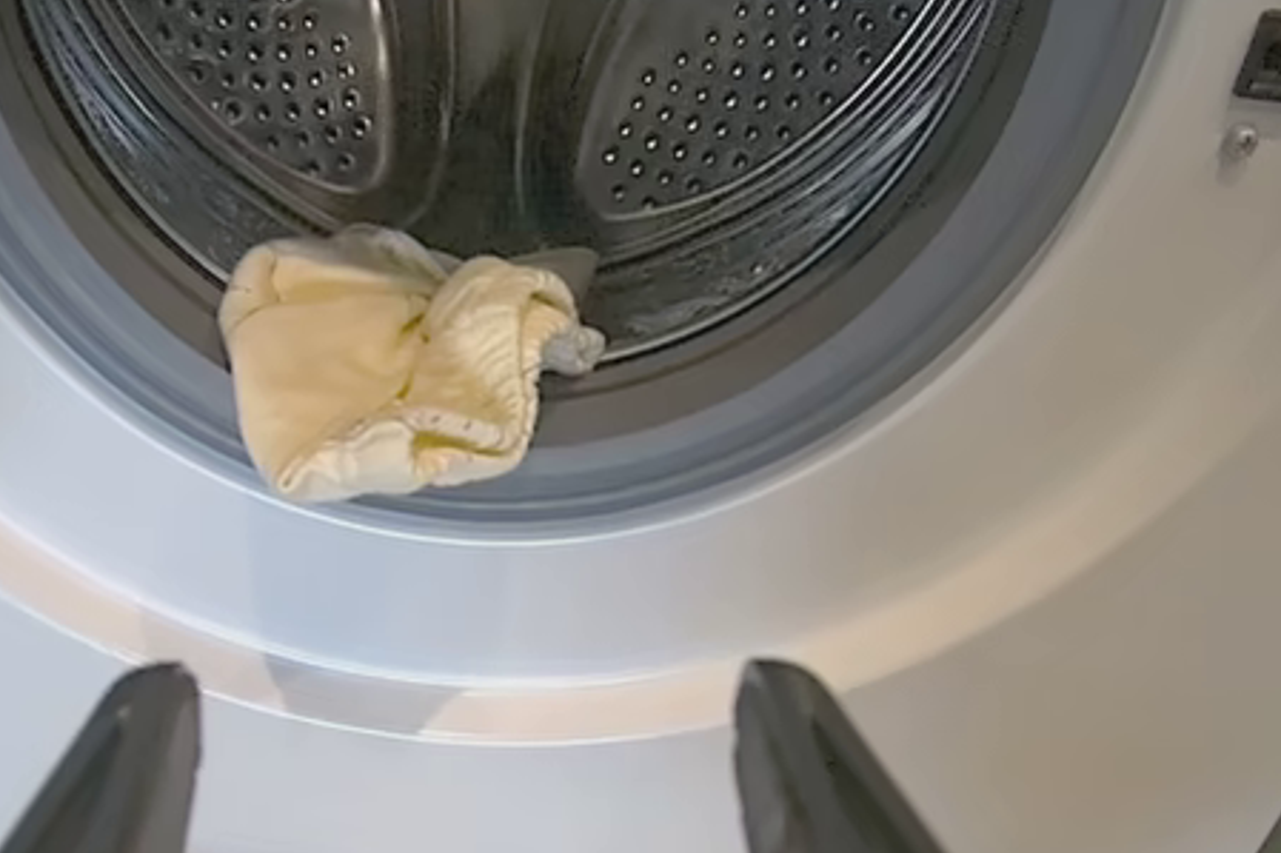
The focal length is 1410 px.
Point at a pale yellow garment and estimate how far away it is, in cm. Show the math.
Position in the image: (395, 346)
Edge pixels: (236, 384), (582, 327)
Span in pixels = sqrt((582 - 236)**2 + (384 - 327)**2) = 351 px
Physical span ~ 11.0 cm
Depth = focal length * physical span / span in pixels = 1410 * 11.0 / 351 = 44.2 cm
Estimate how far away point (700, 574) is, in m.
0.462
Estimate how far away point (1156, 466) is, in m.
0.410
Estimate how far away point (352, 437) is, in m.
0.385
